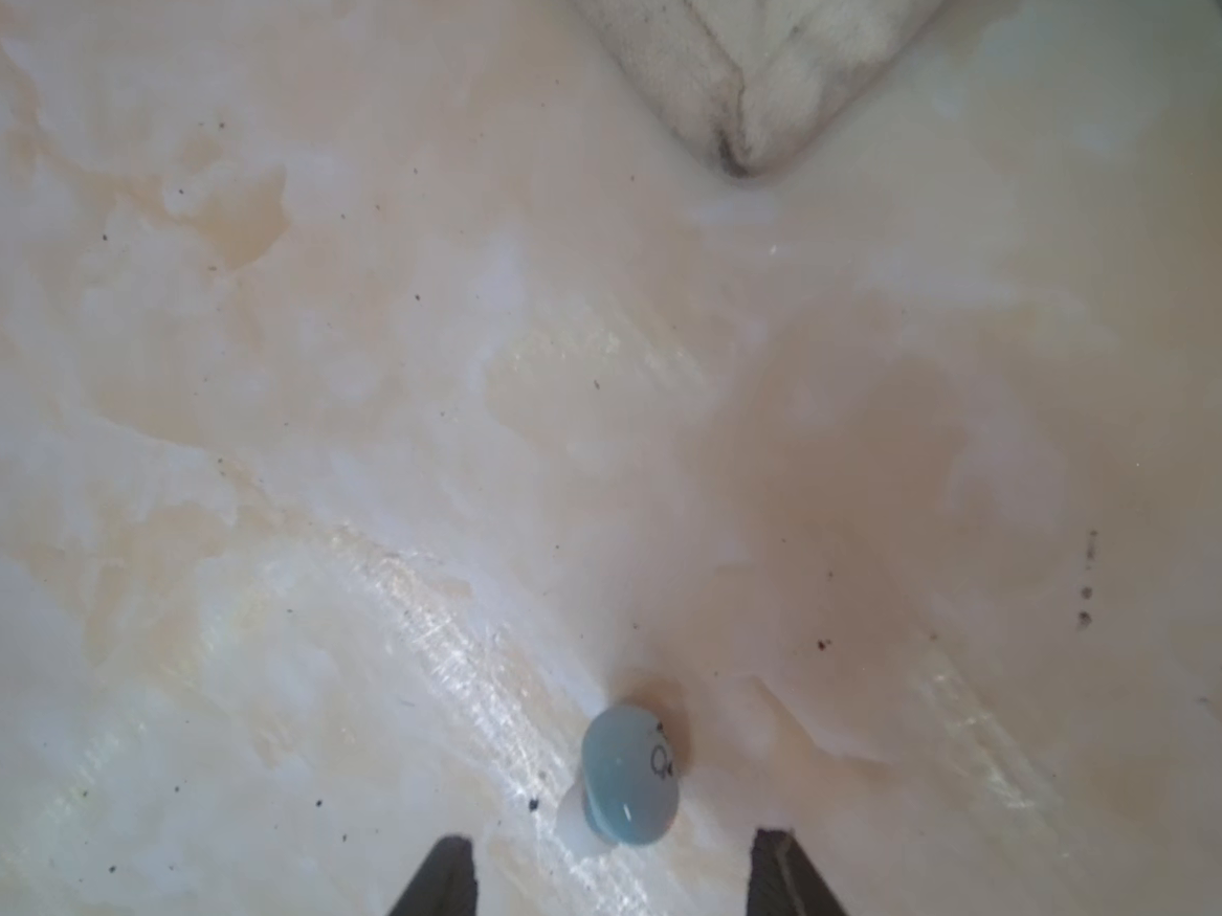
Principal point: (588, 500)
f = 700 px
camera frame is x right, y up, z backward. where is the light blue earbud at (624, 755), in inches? (0.1, -1.7, -4.6)
